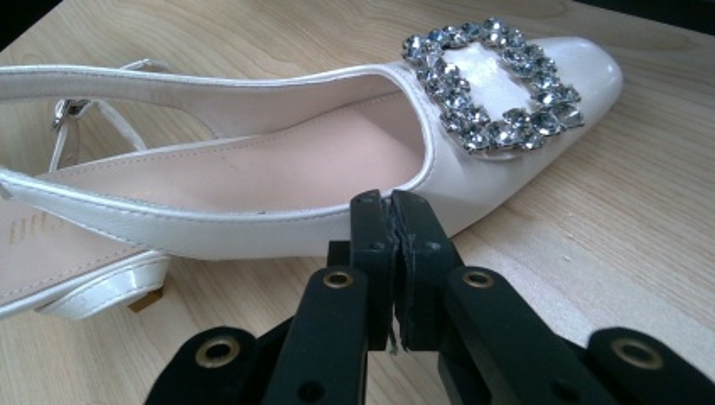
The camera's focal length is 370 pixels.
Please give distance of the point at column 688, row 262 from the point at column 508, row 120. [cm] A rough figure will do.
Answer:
7 cm
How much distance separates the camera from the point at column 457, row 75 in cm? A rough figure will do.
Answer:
11 cm
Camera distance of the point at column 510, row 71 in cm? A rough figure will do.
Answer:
12 cm
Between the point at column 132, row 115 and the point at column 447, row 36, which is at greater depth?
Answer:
the point at column 132, row 115
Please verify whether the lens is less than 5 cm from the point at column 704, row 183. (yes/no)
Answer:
no
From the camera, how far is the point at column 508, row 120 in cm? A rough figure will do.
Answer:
11 cm
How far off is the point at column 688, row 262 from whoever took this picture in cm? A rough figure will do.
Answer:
11 cm
